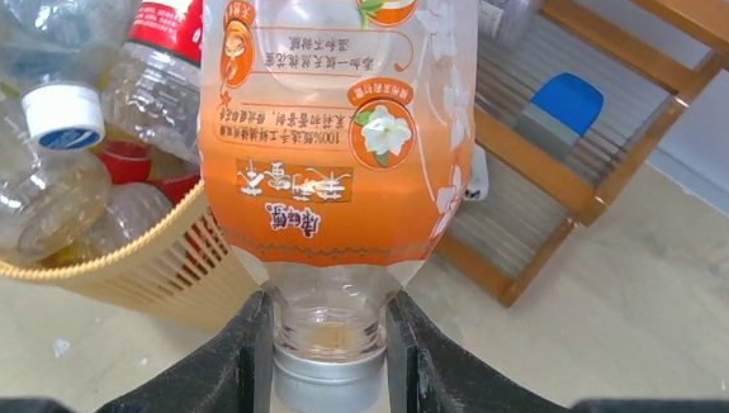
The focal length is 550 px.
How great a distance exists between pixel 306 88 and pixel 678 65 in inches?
15.88

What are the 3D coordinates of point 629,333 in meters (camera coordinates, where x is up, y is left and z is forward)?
(-0.117, -0.241, 0.503)

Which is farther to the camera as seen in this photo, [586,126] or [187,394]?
[586,126]

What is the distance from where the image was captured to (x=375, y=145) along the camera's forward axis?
10.3cm

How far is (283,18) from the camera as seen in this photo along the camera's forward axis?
0.10 m

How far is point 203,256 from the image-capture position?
11.80 inches

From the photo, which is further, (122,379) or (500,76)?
(122,379)

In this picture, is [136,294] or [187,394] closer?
[187,394]

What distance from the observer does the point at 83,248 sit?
273 mm

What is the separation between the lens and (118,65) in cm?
23.4

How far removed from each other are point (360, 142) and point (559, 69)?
0.37 m

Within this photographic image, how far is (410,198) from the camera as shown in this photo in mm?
106

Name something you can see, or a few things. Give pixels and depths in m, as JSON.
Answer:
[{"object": "orange bottle", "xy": [341, 122], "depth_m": 0.102}]

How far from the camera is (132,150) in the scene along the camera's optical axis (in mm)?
289

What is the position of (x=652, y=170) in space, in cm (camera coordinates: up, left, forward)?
(3.5, -28.7, 56.3)

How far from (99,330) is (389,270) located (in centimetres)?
48.2

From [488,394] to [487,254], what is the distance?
1.513 feet

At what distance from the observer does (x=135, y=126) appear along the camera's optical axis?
0.24 meters
